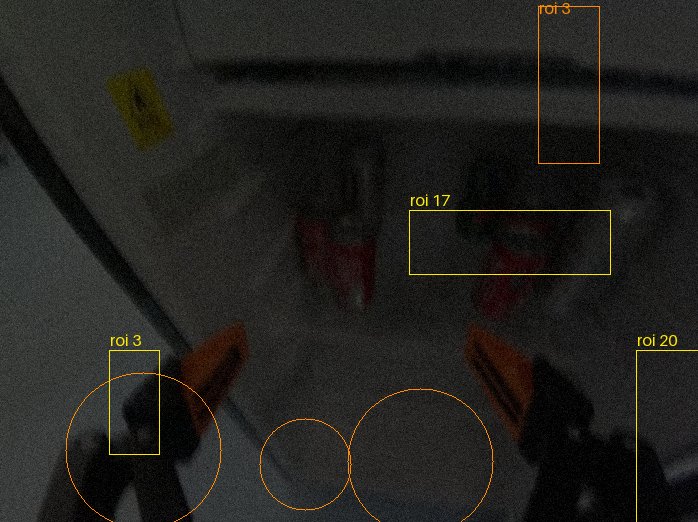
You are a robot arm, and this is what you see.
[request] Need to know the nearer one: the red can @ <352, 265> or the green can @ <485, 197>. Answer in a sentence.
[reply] The red can is closer to the camera.
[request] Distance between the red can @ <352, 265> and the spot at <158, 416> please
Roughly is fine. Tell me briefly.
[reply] Close to 22 cm.
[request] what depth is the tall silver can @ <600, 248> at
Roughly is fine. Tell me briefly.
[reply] About 26 cm from the camera.
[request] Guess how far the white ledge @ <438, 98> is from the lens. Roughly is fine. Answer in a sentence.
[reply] It's 16 cm away.
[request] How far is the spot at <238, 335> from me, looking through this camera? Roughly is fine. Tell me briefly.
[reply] 17 cm from the camera.
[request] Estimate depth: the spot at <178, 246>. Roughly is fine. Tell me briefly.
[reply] Estimated at 18 cm.
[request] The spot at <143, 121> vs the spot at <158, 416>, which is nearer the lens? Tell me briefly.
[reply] the spot at <158, 416>
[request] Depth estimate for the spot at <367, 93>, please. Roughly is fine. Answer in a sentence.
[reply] That's 17 cm.
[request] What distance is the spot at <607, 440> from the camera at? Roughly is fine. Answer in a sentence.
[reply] The depth is 10 cm.
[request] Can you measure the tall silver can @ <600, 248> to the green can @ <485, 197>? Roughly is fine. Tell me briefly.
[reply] Roughly 17 cm.
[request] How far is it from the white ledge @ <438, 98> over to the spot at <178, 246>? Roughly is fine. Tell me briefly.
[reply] Best guess: 18 cm.
